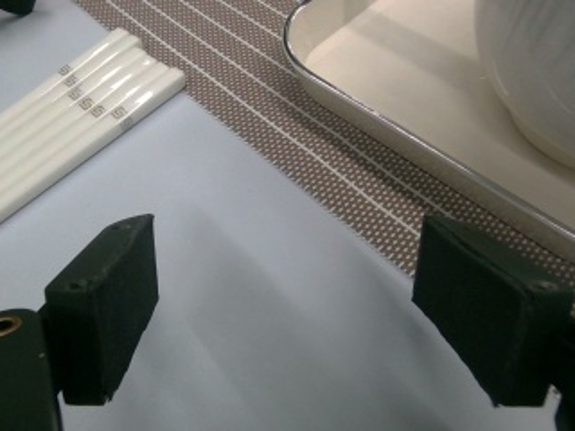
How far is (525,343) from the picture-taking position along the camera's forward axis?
6.6 centimetres

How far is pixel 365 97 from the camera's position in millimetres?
153

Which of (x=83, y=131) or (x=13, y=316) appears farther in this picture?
(x=83, y=131)

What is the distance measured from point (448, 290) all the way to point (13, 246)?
132mm

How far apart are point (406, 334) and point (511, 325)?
0.048 m

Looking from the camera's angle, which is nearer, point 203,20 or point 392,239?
point 392,239

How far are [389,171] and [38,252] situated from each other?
122 mm

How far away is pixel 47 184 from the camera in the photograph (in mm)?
134

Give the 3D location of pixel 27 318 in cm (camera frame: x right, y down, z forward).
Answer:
(-4.2, 1.7, 6.0)

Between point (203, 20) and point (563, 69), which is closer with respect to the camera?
point (563, 69)

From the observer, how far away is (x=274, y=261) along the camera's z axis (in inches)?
4.83

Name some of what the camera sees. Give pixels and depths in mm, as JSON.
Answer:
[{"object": "silver tray", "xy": [378, 121], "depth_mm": 127}, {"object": "white bowl", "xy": [565, 81], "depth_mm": 94}]

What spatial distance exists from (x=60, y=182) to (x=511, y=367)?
0.144 m

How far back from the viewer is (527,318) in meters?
0.065

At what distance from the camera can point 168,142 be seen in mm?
145

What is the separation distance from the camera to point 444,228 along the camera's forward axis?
85mm

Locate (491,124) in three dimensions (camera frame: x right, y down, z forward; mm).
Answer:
(72, -32, 145)

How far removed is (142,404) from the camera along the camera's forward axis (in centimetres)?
10.2
